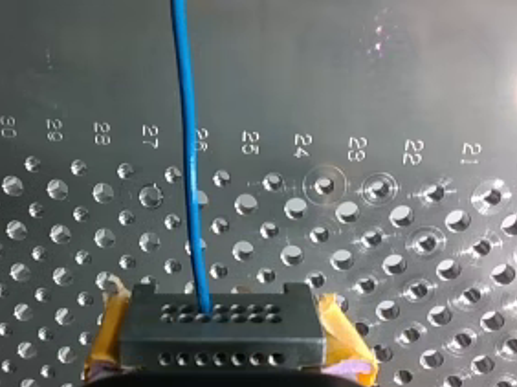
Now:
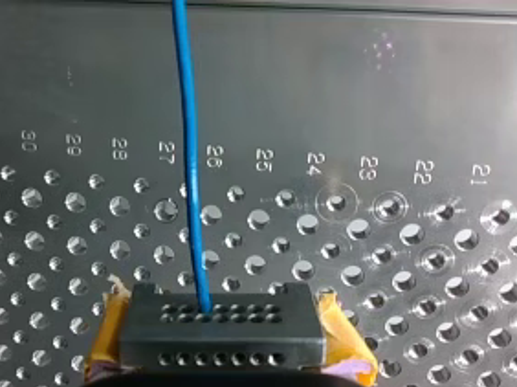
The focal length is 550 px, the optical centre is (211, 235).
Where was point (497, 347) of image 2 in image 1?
[490, 330]
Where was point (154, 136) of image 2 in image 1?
[138, 120]
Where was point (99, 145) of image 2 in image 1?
[81, 130]
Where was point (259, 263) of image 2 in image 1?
[247, 248]
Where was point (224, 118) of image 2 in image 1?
[208, 99]
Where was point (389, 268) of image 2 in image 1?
[379, 252]
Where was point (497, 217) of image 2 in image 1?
[489, 197]
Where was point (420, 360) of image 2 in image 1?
[412, 345]
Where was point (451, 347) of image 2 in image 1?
[444, 331]
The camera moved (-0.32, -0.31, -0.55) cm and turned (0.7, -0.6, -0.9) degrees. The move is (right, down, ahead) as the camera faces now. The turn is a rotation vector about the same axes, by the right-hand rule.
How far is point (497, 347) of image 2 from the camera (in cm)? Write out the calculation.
Same point in image 1: (490, 330)
Lens distortion: small
Corrected for the turn = (490, 330) rotated by (-0.7, 0.6, 0.9) degrees = (496, 342)
Disparity in y = 342 − 347 = -5 px, too small to triangulate
Depth ≈ 22.6 cm
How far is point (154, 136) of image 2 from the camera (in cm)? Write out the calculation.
Same point in image 1: (138, 120)
Lens distortion: small
Corrected for the turn = (138, 120) rotated by (-0.7, 0.6, 0.9) degrees = (146, 126)
Disparity in y = 126 − 136 = -10 px
Pixels from centre = 126 − 235 = -109 px
Depth = (focal length × move down − pixels from centre × move ahead) ÷ disparity = (550 × (-0.31) − (-109) × (-0.55)) ÷ (-10) = (-170.5 − 59.95) ÷ (-10) = -230.45 ÷ (-10) = 23.0 cm
